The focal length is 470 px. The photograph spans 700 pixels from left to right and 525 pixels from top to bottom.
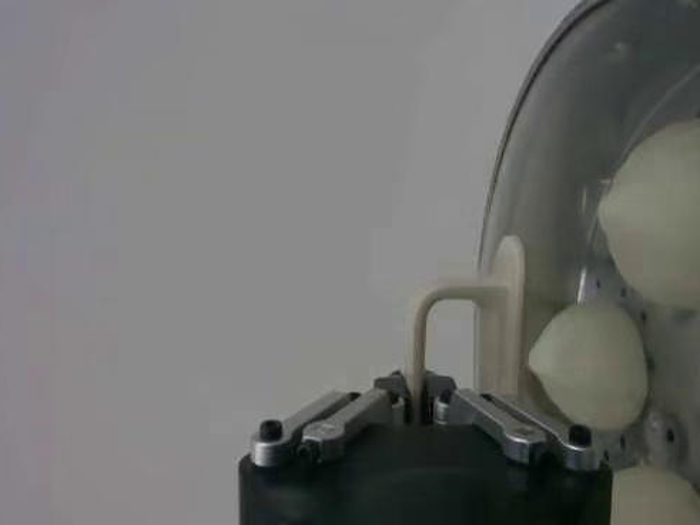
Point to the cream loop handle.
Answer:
(438, 331)

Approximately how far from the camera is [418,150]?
503 millimetres

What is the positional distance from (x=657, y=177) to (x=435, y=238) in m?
0.343

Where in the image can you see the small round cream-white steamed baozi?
(695, 211)

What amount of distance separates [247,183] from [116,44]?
189mm

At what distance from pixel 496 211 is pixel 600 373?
0.107 metres

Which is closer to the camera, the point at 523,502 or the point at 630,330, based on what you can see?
the point at 523,502

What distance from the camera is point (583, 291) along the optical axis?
279 millimetres

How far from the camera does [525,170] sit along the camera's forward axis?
9.66 inches

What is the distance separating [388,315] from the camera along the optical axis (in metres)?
0.527

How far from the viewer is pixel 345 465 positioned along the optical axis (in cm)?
14.7

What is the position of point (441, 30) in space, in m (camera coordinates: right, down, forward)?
(0.097, -0.244, 0.486)

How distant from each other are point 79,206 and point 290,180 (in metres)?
0.225

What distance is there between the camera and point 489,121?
49.4 centimetres

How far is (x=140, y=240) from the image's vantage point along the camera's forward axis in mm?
528

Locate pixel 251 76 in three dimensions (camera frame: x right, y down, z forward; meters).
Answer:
(-0.102, -0.194, 0.502)

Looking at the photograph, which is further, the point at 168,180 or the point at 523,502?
the point at 168,180

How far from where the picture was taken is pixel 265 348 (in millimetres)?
540

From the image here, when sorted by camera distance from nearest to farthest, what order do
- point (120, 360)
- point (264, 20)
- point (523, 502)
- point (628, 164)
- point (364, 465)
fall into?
point (523, 502) < point (364, 465) < point (628, 164) < point (264, 20) < point (120, 360)
